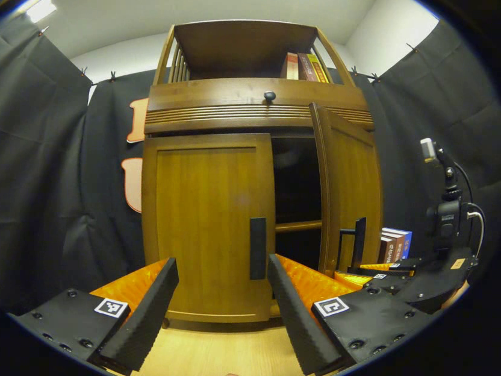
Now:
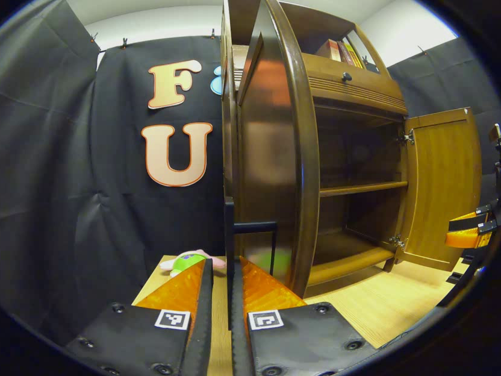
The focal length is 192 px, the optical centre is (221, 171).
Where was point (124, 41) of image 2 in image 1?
[113, 74]
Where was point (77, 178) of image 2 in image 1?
[68, 201]
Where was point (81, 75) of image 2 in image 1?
[72, 110]
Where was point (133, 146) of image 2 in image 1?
[116, 176]
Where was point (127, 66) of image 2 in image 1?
[114, 100]
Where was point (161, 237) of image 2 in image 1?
[139, 256]
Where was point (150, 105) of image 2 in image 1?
[128, 139]
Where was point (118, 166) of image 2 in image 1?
[104, 192]
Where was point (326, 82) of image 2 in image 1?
[240, 108]
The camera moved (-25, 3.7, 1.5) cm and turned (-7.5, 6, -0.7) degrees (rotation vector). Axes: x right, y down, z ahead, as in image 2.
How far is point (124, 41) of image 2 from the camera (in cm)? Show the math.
Match in image 1: (113, 74)
Lens distortion: too large to triangulate
Depth by eye ~ 86.7 cm
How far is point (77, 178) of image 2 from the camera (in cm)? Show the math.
Match in image 1: (68, 201)
Lens distortion: too large to triangulate
Depth by eye ~ 66.7 cm
